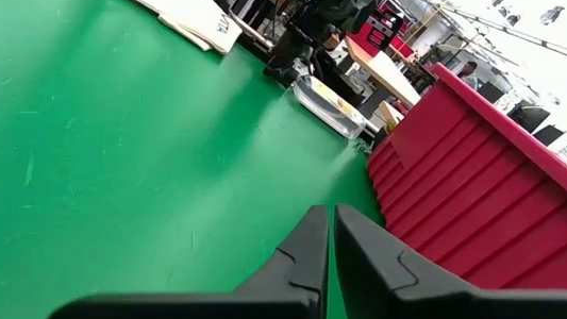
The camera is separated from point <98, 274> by 206mm.
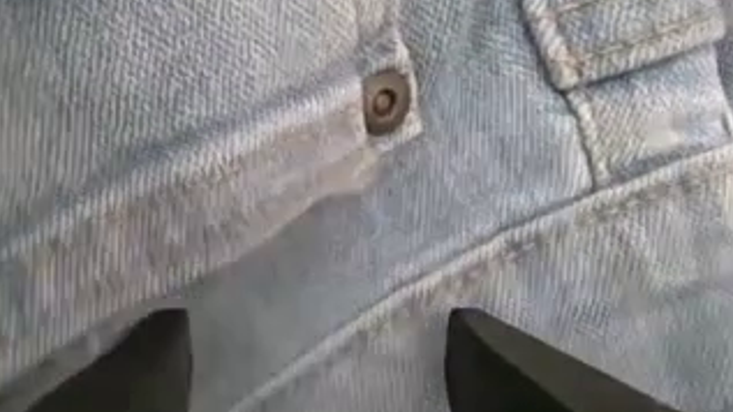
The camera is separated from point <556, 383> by 83mm.
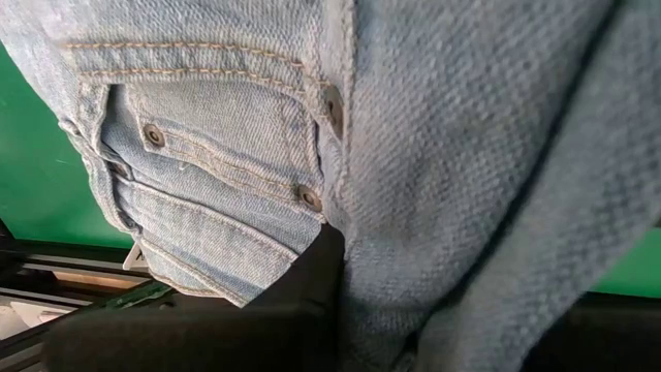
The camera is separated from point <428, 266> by 69mm.
